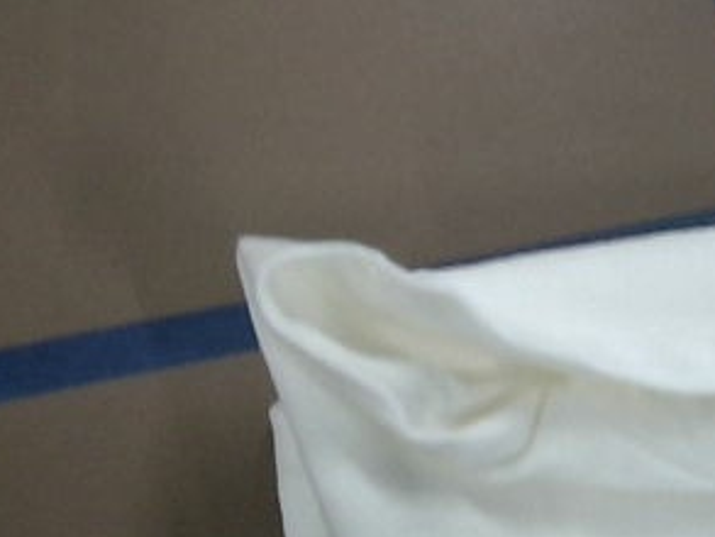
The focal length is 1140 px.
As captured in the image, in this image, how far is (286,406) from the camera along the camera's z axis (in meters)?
0.202

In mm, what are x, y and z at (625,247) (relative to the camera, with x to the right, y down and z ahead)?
(51, -4, 213)

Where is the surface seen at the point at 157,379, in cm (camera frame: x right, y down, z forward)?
(-3.7, 2.1, 21.5)

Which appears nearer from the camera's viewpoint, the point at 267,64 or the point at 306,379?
the point at 306,379

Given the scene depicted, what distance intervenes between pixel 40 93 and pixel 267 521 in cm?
9.2

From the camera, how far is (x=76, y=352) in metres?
0.214

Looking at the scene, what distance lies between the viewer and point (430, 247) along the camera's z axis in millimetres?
224

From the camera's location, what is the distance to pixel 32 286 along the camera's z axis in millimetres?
216

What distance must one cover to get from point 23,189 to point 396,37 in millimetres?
79

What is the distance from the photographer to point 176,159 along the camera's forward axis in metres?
0.223

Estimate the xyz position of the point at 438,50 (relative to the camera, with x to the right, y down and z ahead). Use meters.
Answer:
(0.017, -0.045, 0.233)

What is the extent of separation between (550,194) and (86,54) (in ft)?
0.314

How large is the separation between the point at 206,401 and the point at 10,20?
83 millimetres

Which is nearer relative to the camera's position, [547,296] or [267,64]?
[547,296]

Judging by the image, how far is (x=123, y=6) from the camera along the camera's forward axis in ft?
0.747

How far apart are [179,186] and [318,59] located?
0.125 feet

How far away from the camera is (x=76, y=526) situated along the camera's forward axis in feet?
0.686

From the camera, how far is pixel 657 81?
9.32 inches

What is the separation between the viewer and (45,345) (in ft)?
0.701

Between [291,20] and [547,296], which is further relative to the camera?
[291,20]
